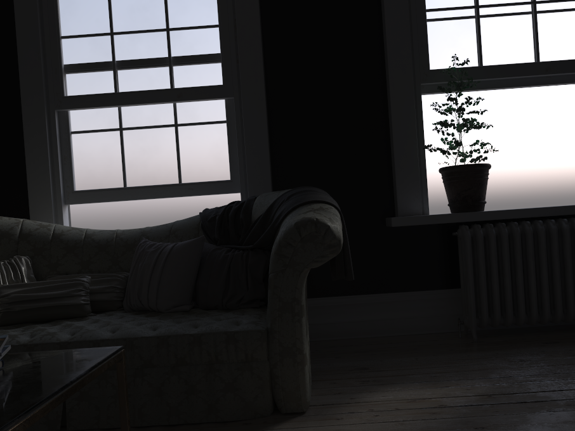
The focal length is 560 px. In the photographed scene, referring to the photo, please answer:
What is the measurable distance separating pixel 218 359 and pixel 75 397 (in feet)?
2.34

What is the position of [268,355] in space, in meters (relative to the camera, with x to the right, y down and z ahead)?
(-0.09, 0.68, 2.72)

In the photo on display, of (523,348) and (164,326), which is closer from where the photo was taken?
(164,326)

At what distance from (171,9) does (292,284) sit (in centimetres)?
267

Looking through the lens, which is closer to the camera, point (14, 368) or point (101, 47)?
point (14, 368)

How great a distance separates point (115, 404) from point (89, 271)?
4.01 feet

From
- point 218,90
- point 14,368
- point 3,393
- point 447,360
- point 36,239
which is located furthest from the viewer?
point 218,90

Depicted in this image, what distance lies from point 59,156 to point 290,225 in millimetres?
2437

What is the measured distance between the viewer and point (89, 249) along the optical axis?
3736 millimetres

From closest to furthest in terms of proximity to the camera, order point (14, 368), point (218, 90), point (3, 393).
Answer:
point (3, 393), point (14, 368), point (218, 90)

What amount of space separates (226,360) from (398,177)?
2.11 meters

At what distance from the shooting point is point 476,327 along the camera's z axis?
12.9 feet

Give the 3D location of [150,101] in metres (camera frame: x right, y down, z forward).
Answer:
(-1.03, -0.87, 4.31)

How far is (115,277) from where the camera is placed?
11.7ft

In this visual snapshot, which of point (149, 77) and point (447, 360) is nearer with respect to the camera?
point (447, 360)

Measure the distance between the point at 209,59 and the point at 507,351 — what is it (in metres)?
2.97

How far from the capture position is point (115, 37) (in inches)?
171

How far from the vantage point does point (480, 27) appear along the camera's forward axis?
424 centimetres

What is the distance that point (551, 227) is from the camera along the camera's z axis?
12.9 feet

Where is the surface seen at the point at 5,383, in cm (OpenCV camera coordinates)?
(-72, 43, 143)

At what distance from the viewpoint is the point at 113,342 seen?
2.74 m

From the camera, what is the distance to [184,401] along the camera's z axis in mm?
2684

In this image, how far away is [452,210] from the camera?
413 centimetres
